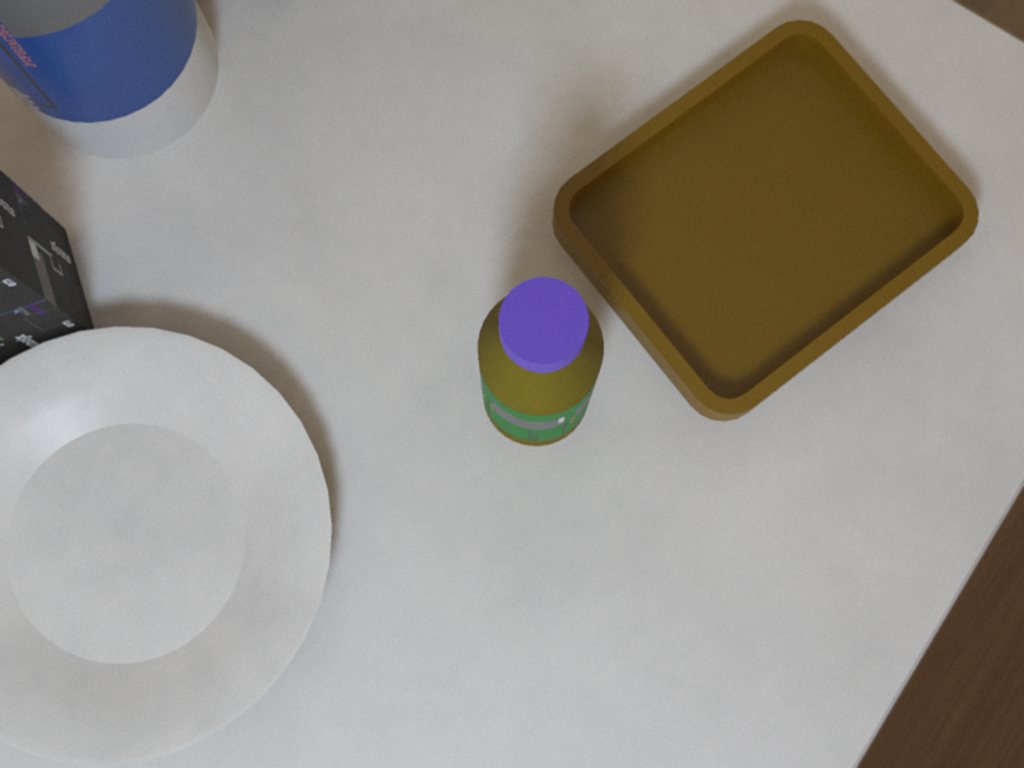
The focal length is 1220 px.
In terms of depth, which comes first from the camera: the bottle located at column 539, row 361 or the plate located at column 148, row 543? Answer in a sentence. -> Of the bottle located at column 539, row 361 and the plate located at column 148, row 543, the one in front from the camera's view is the bottle.
How far into the scene is point column 736, row 226, counting from the camera? Answer in a sentence. -> Relative to the camera, point column 736, row 226 sits at a depth of 0.545 m.
How far apart are point column 62, row 669 and the tray located at column 762, row 218 in real space, point to point? Answer in a sentence. -> Measured in 3D, the distance from point column 62, row 669 to the tray located at column 762, row 218 is 0.356 m.
how far is the bottle located at column 539, row 361 from the plate located at column 148, row 543 in real life
Answer in a sentence. -> A string stretched from the plate located at column 148, row 543 to the bottle located at column 539, row 361 would measure 0.211 m.
Measure the straight-line distance from point column 305, row 609 to point column 706, row 514. Answer in a sentence. -> The real-world distance between point column 305, row 609 and point column 706, row 514 is approximately 0.173 m.
Compute the depth of the tray located at column 762, row 218 in camera coordinates. Answer in a sentence. -> In camera coordinates, the tray located at column 762, row 218 has a depth of 0.546 m.
